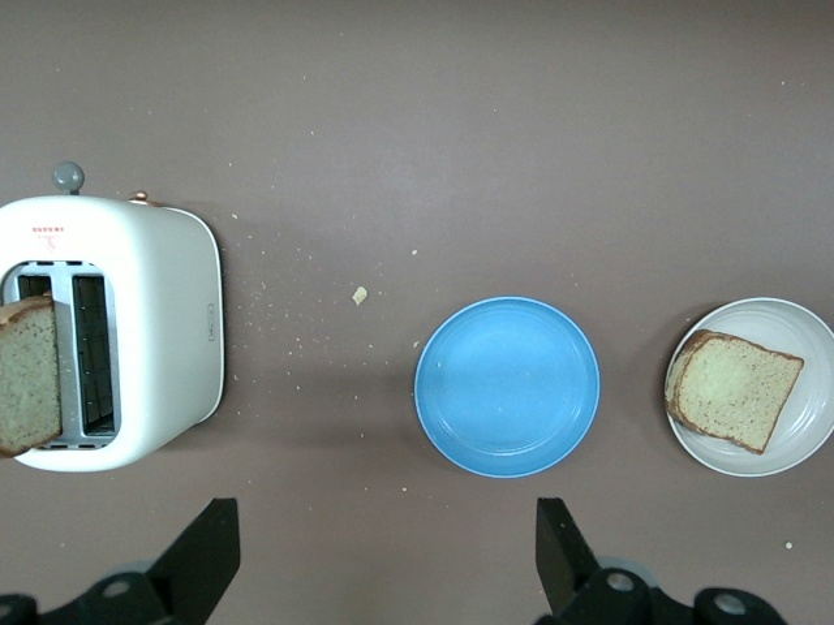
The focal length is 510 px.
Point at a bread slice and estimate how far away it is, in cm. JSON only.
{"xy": [727, 383], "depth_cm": 53.0}
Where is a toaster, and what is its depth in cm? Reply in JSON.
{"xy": [128, 267], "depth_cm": 38.8}
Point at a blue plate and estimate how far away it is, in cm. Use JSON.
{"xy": [508, 371], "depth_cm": 55.4}
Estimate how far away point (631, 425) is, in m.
0.569
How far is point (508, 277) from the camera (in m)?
0.550
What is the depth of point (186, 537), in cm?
12.5
